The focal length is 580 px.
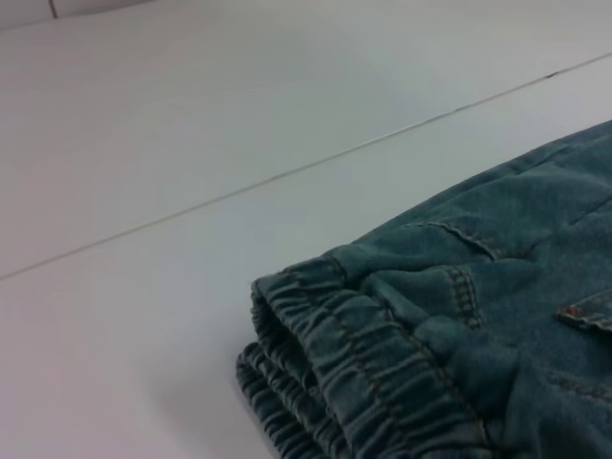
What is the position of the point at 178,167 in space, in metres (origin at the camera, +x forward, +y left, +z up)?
(0.435, 0.090, 0.048)

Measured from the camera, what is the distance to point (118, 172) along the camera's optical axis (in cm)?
43.5

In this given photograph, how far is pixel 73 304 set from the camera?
320mm

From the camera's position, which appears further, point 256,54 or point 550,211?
point 256,54

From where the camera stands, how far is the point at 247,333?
293 millimetres

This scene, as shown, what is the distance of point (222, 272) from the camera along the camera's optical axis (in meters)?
0.332

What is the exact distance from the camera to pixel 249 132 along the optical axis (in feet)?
1.555

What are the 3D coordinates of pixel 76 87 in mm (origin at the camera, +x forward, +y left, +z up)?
(583, 220, 144)

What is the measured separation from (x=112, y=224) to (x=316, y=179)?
140 millimetres

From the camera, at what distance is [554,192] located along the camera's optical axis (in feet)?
1.088

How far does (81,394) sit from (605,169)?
1.071ft

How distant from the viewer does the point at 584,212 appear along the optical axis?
0.323 meters

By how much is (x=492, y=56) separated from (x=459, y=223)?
0.322 meters

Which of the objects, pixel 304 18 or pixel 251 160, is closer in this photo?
pixel 251 160

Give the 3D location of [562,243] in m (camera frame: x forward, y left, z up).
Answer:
(0.307, -0.137, -0.006)

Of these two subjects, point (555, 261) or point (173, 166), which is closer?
point (555, 261)

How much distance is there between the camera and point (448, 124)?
46.0cm

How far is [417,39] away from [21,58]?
445 millimetres

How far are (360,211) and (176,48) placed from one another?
392 millimetres

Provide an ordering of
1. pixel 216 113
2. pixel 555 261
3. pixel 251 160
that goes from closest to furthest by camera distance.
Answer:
pixel 555 261 → pixel 251 160 → pixel 216 113

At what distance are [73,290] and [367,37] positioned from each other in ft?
1.465

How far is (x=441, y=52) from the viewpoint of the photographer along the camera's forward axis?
0.591 meters

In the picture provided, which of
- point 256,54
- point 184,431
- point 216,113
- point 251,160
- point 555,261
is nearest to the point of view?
point 184,431
